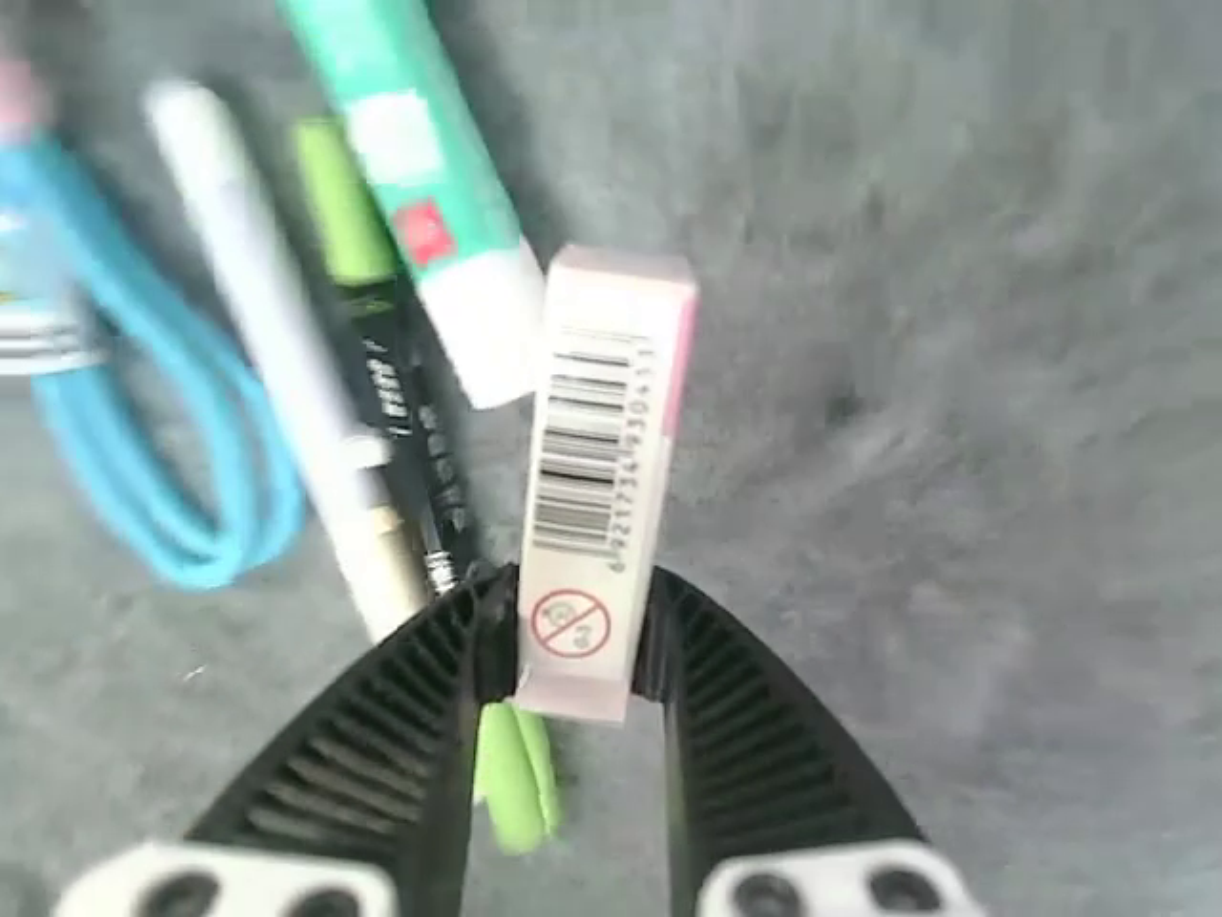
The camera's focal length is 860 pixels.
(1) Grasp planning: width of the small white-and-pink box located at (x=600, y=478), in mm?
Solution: 17 mm
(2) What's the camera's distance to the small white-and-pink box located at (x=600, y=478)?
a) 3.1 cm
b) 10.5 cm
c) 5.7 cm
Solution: b) 10.5 cm
